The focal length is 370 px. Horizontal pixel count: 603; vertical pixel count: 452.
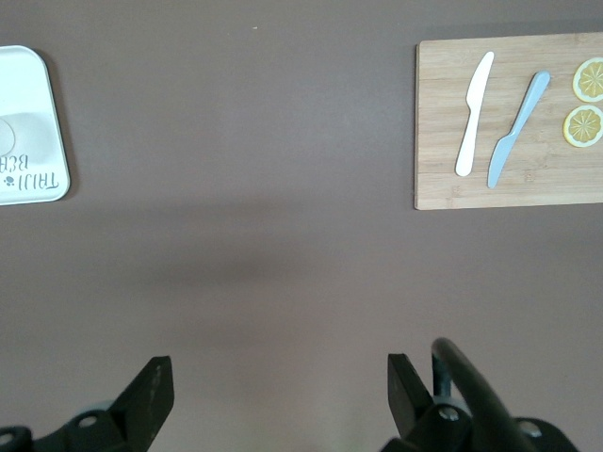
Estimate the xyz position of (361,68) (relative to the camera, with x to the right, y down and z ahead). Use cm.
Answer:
(8.3, -22.9, 52.2)

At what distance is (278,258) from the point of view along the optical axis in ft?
1.89

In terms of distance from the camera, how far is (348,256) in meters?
0.57

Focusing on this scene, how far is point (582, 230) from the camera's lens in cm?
56.5

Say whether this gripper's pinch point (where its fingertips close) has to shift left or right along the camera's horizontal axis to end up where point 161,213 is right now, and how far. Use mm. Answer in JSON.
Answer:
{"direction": "left", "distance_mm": 209}

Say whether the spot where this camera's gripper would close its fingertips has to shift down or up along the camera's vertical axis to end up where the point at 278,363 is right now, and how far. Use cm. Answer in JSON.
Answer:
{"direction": "down", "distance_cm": 17.0}

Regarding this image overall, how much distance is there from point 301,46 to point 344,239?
11.40 inches

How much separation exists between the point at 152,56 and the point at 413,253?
1.600 feet

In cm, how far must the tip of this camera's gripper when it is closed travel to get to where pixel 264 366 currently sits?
48.5

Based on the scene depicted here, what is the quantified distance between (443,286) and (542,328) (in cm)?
18.6

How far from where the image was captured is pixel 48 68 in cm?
52.2

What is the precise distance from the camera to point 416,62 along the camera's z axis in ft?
1.70

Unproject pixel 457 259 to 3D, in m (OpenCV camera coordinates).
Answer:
(0.243, 0.051, 0.576)

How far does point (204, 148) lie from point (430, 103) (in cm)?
33.6

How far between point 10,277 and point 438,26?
76.1 cm

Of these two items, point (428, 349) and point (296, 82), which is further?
point (428, 349)

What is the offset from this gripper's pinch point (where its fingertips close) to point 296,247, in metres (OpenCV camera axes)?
(-0.001, -0.029, 0.408)

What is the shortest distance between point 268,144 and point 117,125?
0.745 feet

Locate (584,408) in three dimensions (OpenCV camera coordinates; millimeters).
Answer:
(487, 314, 628)

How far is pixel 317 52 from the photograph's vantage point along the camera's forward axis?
0.52 meters

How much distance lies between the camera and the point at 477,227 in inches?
22.25

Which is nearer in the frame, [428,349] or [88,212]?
[88,212]

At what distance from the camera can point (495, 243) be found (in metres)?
0.57

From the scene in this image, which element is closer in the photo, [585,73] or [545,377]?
[585,73]

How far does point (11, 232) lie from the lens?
56.9 cm
